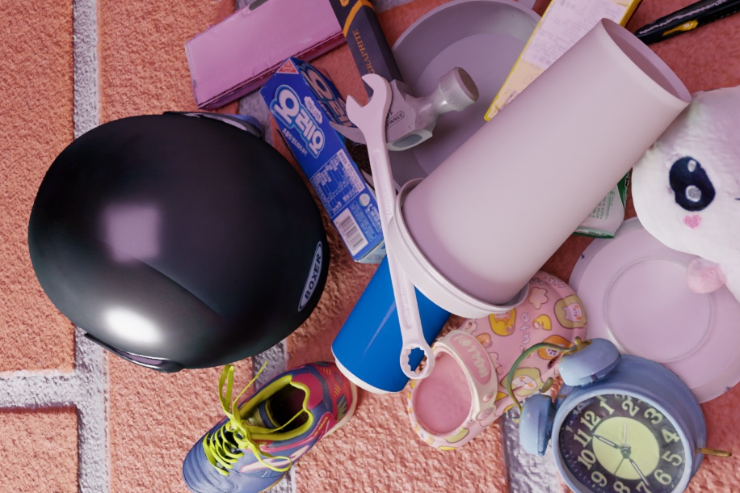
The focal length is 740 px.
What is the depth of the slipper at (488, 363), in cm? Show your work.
Edge pixels: (409, 419), (582, 305)
Actual span across the view: about 17.7 cm
Apparent span = sqrt((582 - 409)^2 + (419 - 305)^2) = 207 px
Depth = focal length * actual span / apparent span = 740 * 17.7 / 207 = 63.3 cm
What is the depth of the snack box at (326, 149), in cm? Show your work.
Edge pixels: (284, 62), (384, 257)
Actual span across the view: about 22.0 cm
Apparent span = sqrt((384 - 284)^2 + (257 - 62)^2) = 219 px
Depth = focal length * actual span / apparent span = 740 * 22.0 / 219 = 74.3 cm
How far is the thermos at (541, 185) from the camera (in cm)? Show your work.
Edge pixels: (641, 42), (417, 285)
Actual span across the view: about 24.5 cm
Apparent span = sqrt((641 - 417)^2 + (285 - 42)^2) = 330 px
Depth = focal length * actual span / apparent span = 740 * 24.5 / 330 = 54.9 cm
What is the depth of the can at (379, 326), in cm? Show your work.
Edge pixels: (417, 288), (355, 383)
Actual span across the view: about 10.3 cm
Apparent span = sqrt((417 - 355)^2 + (383 - 288)^2) = 113 px
Depth = focal length * actual span / apparent span = 740 * 10.3 / 113 = 67.5 cm
